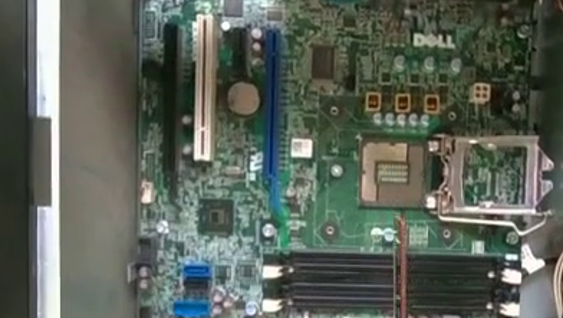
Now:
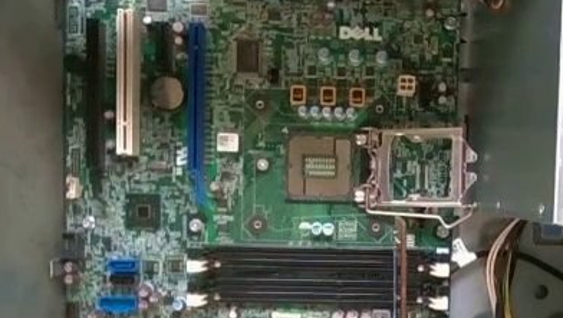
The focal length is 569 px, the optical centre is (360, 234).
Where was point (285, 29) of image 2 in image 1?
[360, 36]
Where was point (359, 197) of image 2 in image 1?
[431, 204]
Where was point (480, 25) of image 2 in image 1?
[550, 33]
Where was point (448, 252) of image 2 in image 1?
[518, 259]
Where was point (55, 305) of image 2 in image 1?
[128, 310]
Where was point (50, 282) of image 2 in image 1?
[127, 287]
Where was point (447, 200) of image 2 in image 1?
[520, 208]
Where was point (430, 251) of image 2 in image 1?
[500, 257]
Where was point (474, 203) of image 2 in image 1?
[549, 211]
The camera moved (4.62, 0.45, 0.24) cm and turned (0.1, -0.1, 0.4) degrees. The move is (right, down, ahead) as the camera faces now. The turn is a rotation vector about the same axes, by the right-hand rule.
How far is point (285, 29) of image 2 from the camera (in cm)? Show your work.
Same point in image 1: (360, 36)
Lens distortion: small
Corrected for the turn = (360, 36) rotated by (-0.1, 0.1, -0.4) degrees = (360, 37)
Parallax in x = 360 - 285 = 75 px
Pixels from centre = 360 - 360 = 0 px
Depth = (focal length × move right - pixels from centre × move ahead) / parallax = (569 × 4.62 - 0 × 0.24) / 75 = (2628.78 - 0) / 75 = 2628.78 / 75 = 35.1 cm
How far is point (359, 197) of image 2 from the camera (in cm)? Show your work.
Same point in image 1: (431, 204)
Lens distortion: small
Corrected for the turn = (431, 204) rotated by (-0.1, 0.1, -0.4) degrees = (432, 204)
Parallax in x = 432 - 359 = 73 px
Pixels from centre = 432 - 360 = 72 px
Depth = (focal length × move right - pixels from centre × move ahead) / parallax = (569 × 4.62 - 72 × 0.24) / 73 = (2628.78 - 17.28) / 73 = 2611.5 / 73 = 35.8 cm
